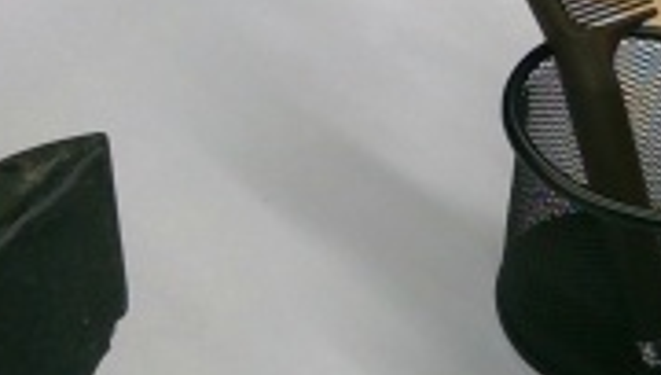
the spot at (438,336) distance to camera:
30 centimeters
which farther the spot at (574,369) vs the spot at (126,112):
the spot at (126,112)
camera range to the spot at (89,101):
41 centimeters
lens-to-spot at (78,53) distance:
43 centimeters
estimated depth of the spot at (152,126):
39 centimeters
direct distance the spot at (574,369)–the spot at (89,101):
26 centimeters
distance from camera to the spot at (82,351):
8 centimeters
